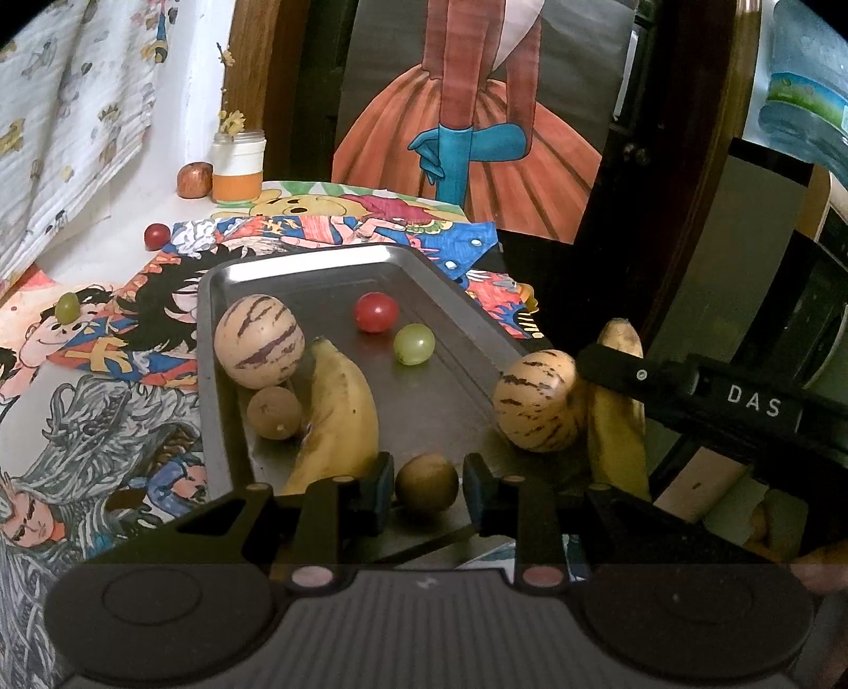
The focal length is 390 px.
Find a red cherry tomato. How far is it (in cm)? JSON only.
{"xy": [375, 312], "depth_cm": 26.6}
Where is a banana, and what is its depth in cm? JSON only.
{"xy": [343, 436], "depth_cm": 15.9}
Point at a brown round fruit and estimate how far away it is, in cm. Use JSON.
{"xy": [275, 412], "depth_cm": 17.8}
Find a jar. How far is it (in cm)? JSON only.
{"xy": [237, 156], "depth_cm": 45.0}
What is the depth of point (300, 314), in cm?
28.5
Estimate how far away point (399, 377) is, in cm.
24.8
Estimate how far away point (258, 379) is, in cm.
19.7
